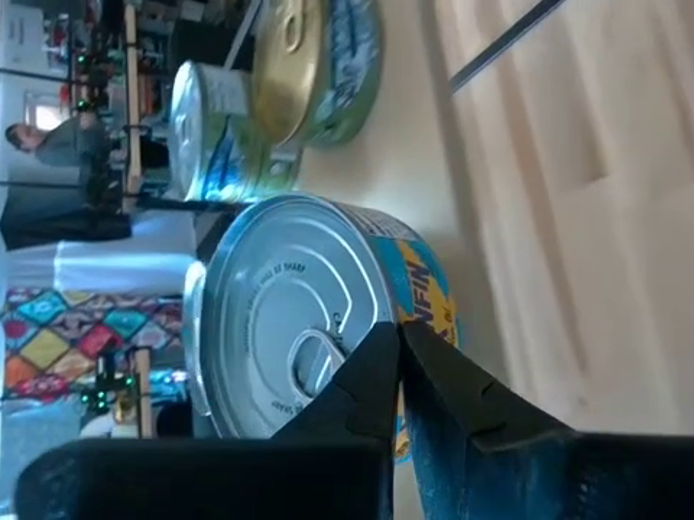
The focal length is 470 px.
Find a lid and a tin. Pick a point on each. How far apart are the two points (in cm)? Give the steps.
Lid: pixel (187, 122), depth ≈ 29.0 cm
Tin: pixel (229, 166), depth ≈ 27.9 cm
Offset across the image ≈ 4.2 cm
Depth offset = 29.0 - 27.9 = 1.1 cm
Straight-line distance = √(offset across the image² + depth offset²) = √(4.2² + 1.1²) = 4.3 cm
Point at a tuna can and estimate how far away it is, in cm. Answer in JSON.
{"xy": [318, 42], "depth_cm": 19.8}
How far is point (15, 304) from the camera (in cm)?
435.0
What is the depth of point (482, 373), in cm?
7.7
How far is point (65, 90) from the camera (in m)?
3.544
